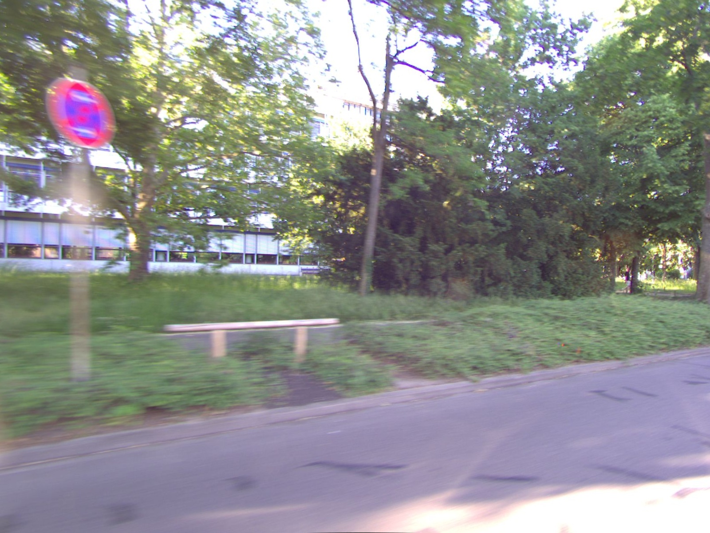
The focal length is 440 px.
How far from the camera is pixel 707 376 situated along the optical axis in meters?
6.34

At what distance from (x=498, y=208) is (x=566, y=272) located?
13.2 ft

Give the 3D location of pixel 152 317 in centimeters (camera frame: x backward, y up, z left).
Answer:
(-948, -105, 434)

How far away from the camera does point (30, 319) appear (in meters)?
8.79

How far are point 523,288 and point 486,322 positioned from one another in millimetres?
9391

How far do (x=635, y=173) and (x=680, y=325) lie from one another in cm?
1017

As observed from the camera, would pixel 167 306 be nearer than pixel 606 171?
Yes

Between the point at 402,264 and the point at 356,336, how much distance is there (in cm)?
656

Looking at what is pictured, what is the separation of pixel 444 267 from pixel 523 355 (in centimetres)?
894

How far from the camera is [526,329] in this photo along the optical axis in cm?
766

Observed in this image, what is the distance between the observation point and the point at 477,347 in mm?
6788

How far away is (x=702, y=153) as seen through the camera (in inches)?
484

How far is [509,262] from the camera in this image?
53.7 ft

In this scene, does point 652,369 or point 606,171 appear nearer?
point 652,369

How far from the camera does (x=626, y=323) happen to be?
837cm

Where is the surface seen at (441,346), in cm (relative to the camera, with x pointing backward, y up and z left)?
(-671, -118, -134)

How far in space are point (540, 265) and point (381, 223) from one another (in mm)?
8933

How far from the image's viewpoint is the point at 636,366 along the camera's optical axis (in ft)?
23.5

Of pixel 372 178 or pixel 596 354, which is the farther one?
pixel 372 178

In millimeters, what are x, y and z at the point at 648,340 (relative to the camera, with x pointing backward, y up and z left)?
(-8206, -1362, -5617)

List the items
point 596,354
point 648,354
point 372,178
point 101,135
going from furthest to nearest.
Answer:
point 372,178, point 648,354, point 596,354, point 101,135

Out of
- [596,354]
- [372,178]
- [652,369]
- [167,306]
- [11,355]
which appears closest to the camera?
[11,355]

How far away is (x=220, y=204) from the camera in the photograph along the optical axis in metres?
27.4
